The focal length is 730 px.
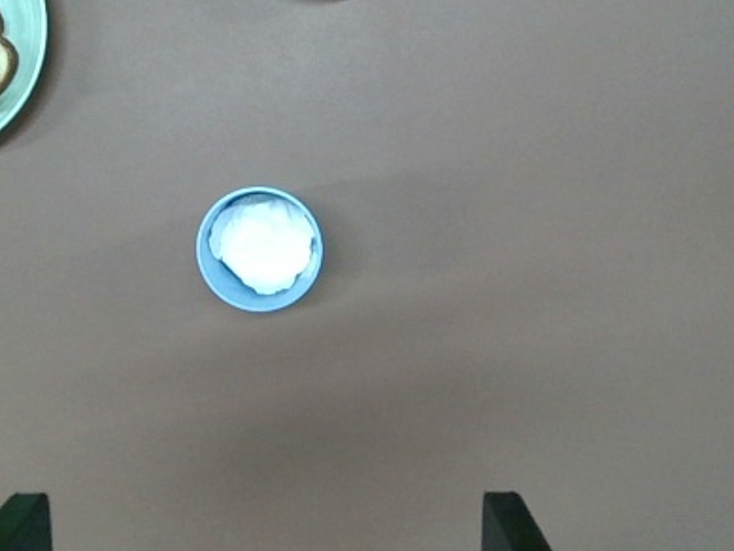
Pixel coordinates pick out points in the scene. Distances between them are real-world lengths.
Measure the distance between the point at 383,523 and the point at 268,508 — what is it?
0.092m

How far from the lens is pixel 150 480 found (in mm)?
577

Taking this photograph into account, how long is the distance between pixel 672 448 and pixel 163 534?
0.410 metres

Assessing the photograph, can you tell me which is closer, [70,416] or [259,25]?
[259,25]

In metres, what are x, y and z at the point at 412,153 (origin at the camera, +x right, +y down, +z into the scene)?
(0.033, -0.092, 0.549)

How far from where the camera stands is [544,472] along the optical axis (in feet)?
1.962

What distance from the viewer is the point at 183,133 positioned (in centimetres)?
53.4

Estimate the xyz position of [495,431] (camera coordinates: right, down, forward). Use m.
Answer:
(0.099, 0.121, 0.589)

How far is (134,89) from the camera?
526 mm

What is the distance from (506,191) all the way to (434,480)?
0.233 metres

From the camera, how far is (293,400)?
1.884 feet

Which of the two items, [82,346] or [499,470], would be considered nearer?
[82,346]

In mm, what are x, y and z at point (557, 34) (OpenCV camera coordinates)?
(140, -179, 542)

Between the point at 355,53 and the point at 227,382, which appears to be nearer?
the point at 355,53

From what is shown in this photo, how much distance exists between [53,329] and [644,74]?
0.488 metres

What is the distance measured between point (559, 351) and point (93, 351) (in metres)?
0.361

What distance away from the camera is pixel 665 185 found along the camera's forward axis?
566mm

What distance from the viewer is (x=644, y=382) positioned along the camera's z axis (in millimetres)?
591

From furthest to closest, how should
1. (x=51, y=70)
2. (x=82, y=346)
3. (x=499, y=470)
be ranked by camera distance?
(x=499, y=470) > (x=82, y=346) > (x=51, y=70)

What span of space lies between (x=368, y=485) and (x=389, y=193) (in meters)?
0.232

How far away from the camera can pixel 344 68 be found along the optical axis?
1.755 ft

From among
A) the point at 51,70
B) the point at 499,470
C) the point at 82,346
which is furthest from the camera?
the point at 499,470

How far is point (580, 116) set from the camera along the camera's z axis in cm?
55.3
